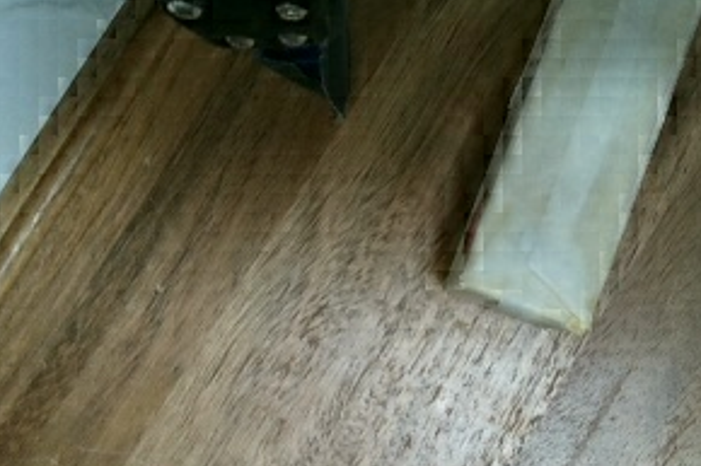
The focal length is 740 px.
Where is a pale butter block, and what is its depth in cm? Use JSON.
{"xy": [535, 257], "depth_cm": 17.3}
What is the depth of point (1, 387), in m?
0.198
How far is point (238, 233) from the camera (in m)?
0.202
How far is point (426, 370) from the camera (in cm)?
20.1
